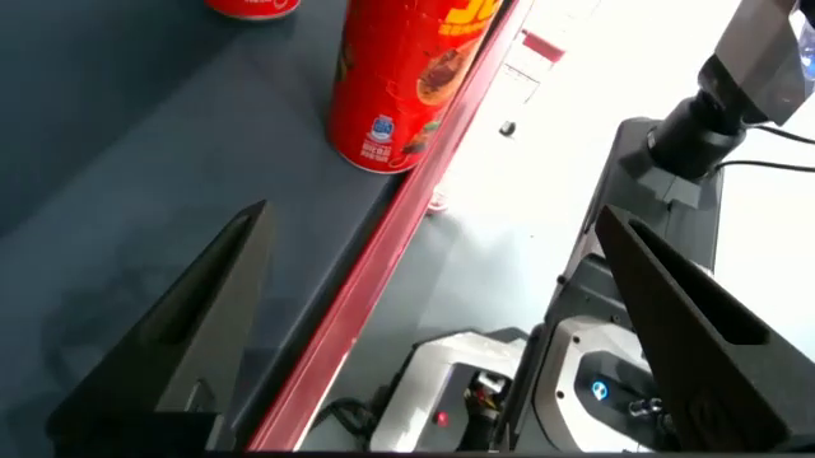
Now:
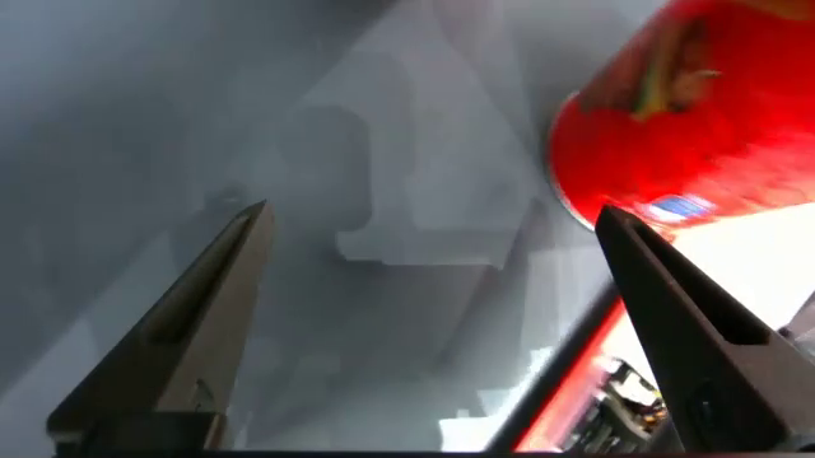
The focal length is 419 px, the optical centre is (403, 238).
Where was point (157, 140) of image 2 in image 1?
[40, 139]
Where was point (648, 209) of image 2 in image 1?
[371, 134]
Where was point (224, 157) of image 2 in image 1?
[99, 146]
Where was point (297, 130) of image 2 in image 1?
[154, 127]
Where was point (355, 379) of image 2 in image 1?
hidden
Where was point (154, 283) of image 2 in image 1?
[45, 230]
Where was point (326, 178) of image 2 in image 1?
[179, 153]
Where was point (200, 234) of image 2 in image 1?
[83, 195]
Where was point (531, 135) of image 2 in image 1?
[317, 119]
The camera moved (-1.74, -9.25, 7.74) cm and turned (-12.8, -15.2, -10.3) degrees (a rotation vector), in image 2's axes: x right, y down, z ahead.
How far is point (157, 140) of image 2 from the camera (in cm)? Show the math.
Match in image 1: (40, 139)
Lens distortion: small
Without the rotation = (40, 139) rotated by (12.8, 15.2, 10.3) degrees = (207, 8)
Disparity in y = 8 - 140 = -132 px
Pixels from centre = 8 - 238 = -230 px
Depth = (focal length · move down - pixels from centre · move ahead) / disparity = (419 · (-9.25) - (-230) · 7.74) / (-132) = (-3875.75 - (-1780.2)) / (-132) = -2095.55 / (-132) = 15.9 cm
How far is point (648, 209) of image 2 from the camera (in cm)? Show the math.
Match in image 1: (371, 134)
Lens distortion: small
Without the rotation = (371, 134) rotated by (12.8, 15.2, 10.3) degrees = (516, 29)
Disparity in y = 29 - 209 = -180 px
Pixels from centre = 29 - 238 = -209 px
Depth = (focal length · move down - pixels from centre · move ahead) / disparity = (419 · (-9.25) - (-209) · 7.74) / (-180) = (-3875.75 - (-1617.66)) / (-180) = -2258.09 / (-180) = 12.5 cm
